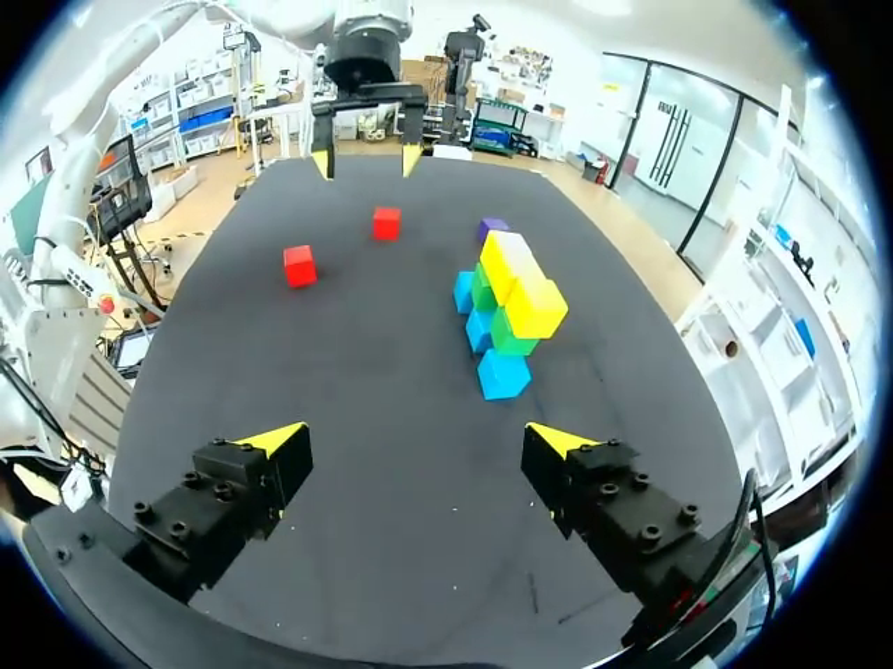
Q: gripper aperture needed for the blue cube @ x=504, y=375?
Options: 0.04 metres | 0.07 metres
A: 0.04 metres
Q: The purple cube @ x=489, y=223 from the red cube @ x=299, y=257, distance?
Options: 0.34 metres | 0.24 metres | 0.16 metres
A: 0.24 metres
